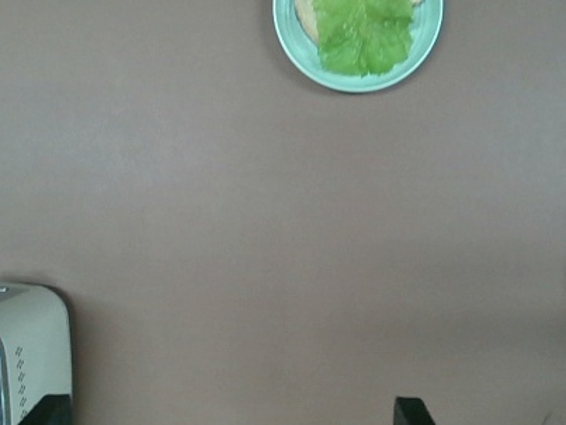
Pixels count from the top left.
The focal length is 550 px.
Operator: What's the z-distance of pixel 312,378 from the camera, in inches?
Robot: 27.0
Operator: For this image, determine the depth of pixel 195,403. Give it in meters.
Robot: 0.686
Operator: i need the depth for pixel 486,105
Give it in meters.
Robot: 0.674
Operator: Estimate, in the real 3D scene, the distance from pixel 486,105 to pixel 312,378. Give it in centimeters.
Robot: 40.1
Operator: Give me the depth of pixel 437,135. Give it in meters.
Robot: 0.675
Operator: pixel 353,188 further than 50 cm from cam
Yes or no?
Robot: Yes
